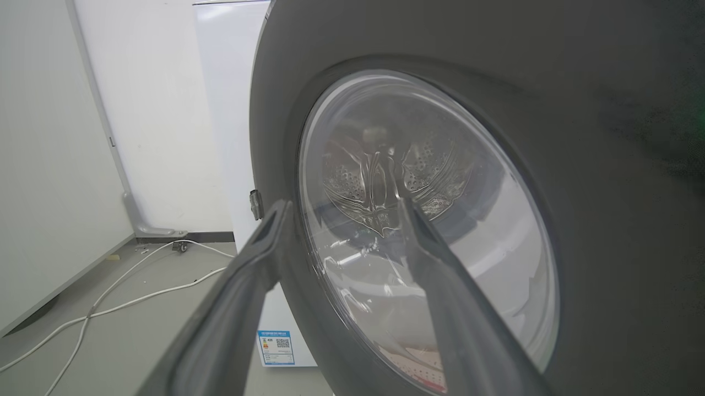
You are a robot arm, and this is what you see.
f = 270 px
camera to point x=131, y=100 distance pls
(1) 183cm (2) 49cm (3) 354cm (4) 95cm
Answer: 4
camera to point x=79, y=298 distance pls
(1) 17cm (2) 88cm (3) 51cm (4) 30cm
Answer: 2
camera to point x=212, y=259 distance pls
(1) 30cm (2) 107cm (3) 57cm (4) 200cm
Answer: 2
